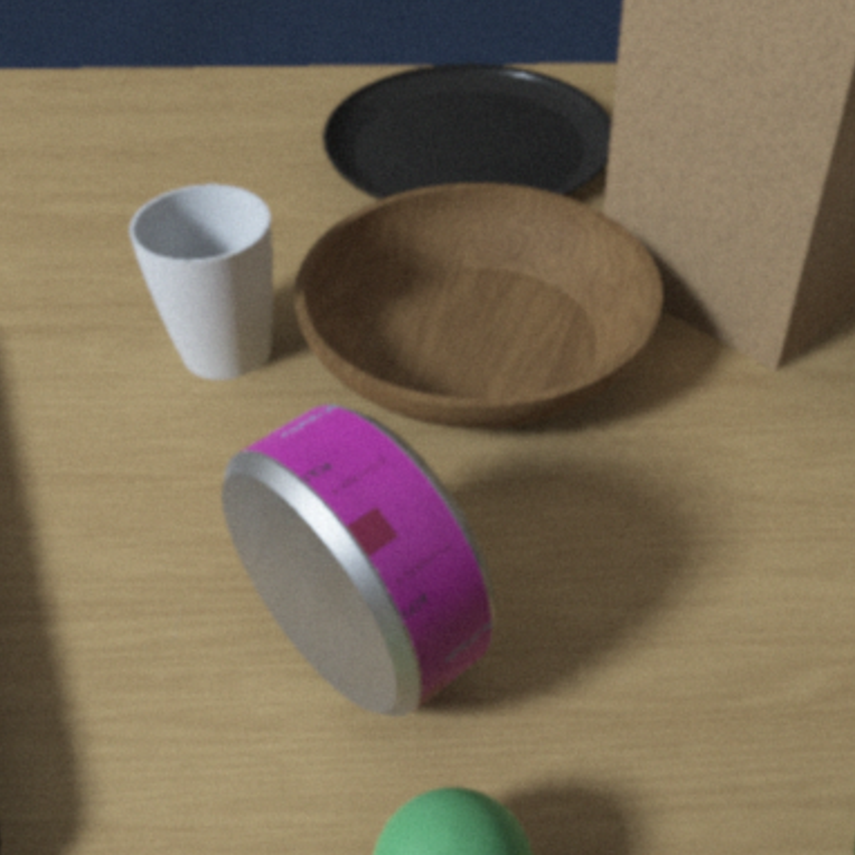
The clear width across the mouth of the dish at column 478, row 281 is 13.1 cm.
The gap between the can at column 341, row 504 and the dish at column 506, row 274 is 4.5 cm.
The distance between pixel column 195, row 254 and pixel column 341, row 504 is 19.8 cm.
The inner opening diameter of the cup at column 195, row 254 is 4.7 cm.
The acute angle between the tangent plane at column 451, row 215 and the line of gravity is 28°.
